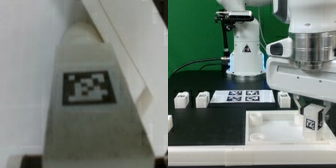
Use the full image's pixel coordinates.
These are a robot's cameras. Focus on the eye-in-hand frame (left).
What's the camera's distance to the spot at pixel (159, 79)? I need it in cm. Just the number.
12.7

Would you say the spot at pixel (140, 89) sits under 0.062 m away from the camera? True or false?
false

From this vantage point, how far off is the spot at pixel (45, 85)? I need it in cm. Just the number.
15.0

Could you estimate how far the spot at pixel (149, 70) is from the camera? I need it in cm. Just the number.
12.5

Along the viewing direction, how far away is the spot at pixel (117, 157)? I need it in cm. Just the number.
6.1

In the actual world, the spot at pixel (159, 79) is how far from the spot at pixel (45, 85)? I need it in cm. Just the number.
7.3

